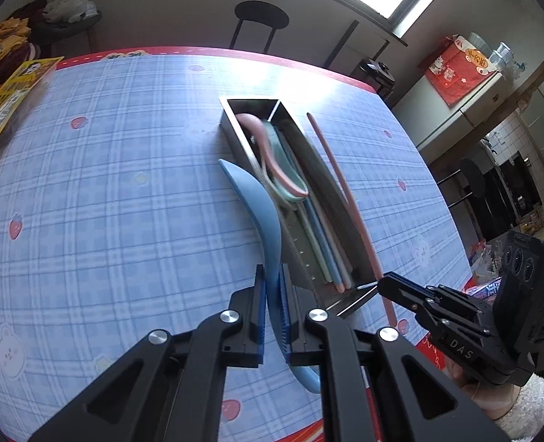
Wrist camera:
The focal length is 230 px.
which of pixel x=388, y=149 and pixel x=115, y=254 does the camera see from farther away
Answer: Of pixel x=388, y=149 and pixel x=115, y=254, the more distant from the viewpoint is pixel x=388, y=149.
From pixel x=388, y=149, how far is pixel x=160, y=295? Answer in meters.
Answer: The estimated distance from pixel x=160, y=295 to pixel x=388, y=149 is 0.501 m.
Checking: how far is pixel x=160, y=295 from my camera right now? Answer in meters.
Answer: Pixel x=160, y=295 has a depth from the camera of 0.179 m.
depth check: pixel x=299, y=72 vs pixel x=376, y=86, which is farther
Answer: Of pixel x=299, y=72 and pixel x=376, y=86, the one sitting further away is pixel x=376, y=86.
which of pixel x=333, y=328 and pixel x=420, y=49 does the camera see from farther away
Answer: Between pixel x=333, y=328 and pixel x=420, y=49, the object deeper in the scene is pixel x=420, y=49.
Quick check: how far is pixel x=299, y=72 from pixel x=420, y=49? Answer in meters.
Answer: The distance from pixel x=299, y=72 to pixel x=420, y=49 is 1.688 m.
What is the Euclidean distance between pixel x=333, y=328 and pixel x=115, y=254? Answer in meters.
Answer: The segment joining pixel x=333, y=328 and pixel x=115, y=254 has a length of 0.196 m.
